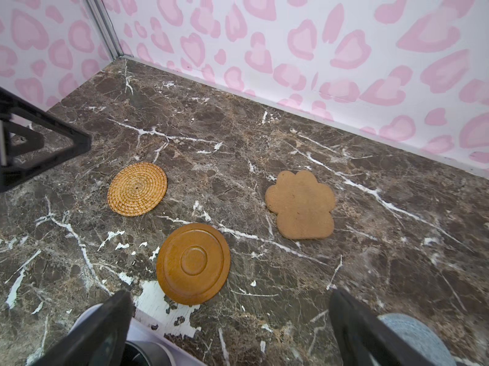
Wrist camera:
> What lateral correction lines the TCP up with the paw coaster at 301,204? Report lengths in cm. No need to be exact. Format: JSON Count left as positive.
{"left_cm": -13}
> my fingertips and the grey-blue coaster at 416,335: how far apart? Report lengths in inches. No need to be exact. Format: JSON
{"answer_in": 12}
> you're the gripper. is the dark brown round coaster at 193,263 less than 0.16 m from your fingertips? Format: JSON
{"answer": false}
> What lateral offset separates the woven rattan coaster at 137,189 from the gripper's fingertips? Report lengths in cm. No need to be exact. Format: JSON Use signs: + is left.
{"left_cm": 16}
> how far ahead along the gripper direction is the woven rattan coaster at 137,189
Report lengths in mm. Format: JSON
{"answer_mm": 270}
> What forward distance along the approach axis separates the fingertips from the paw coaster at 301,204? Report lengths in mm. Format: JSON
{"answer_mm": 233}
